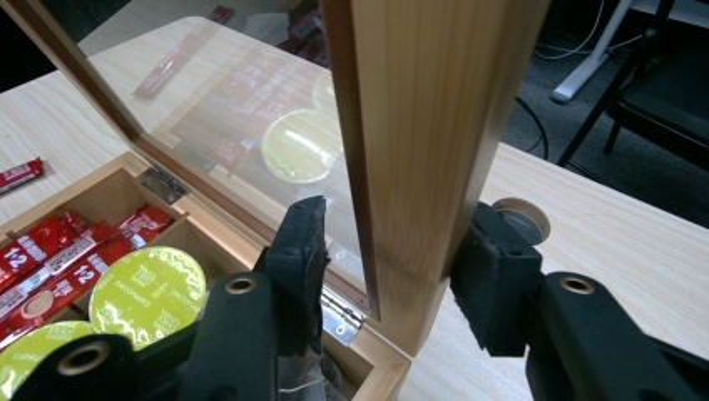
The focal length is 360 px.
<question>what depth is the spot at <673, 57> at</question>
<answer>86.0 cm.</answer>
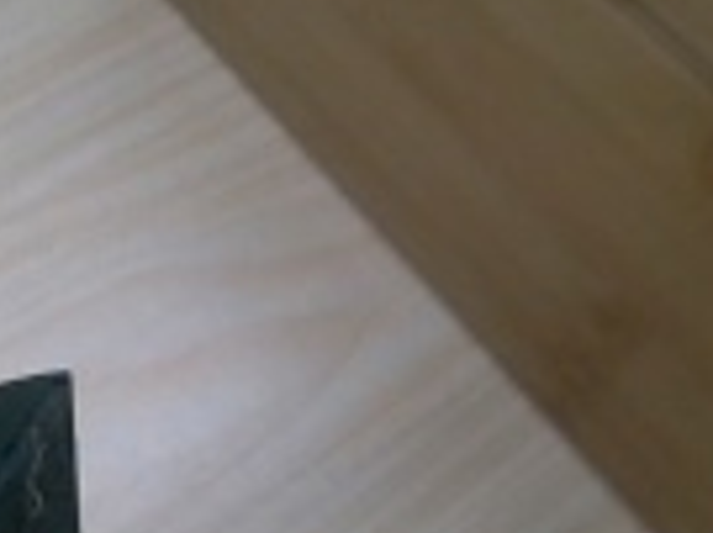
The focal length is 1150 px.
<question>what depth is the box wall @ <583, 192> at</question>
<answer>15.6 cm.</answer>
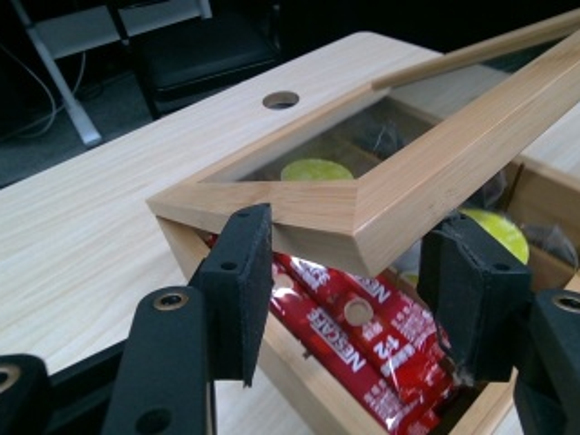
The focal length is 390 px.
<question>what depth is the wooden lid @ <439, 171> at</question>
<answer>8.8 cm.</answer>
